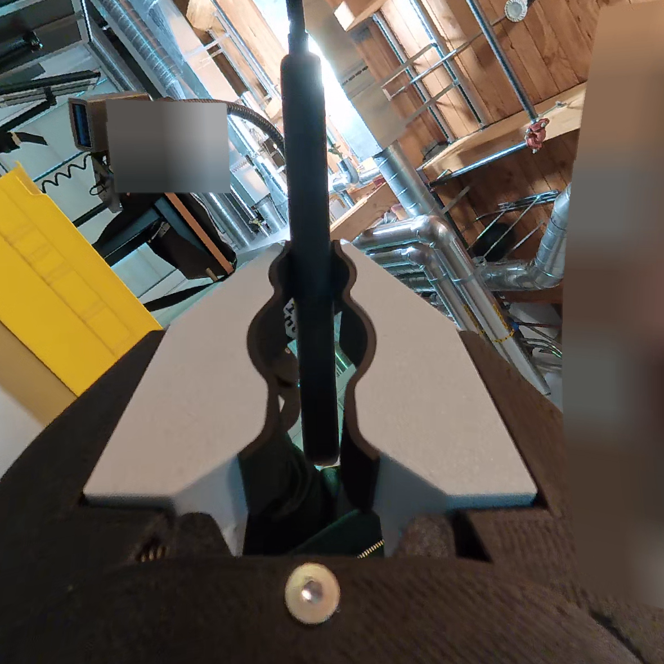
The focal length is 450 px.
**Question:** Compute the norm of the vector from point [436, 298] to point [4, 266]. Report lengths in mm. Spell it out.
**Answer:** three thousand six hundred fifty-four millimetres

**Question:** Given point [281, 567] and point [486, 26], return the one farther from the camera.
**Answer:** point [486, 26]

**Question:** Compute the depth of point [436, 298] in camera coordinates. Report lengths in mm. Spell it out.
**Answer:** three thousand eight hundred forty-two millimetres

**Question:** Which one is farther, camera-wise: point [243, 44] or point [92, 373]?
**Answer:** point [243, 44]

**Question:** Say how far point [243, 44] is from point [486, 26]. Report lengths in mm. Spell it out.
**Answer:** two thousand six hundred thirteen millimetres

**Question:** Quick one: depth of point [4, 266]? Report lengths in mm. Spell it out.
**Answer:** three hundred ninety-three millimetres

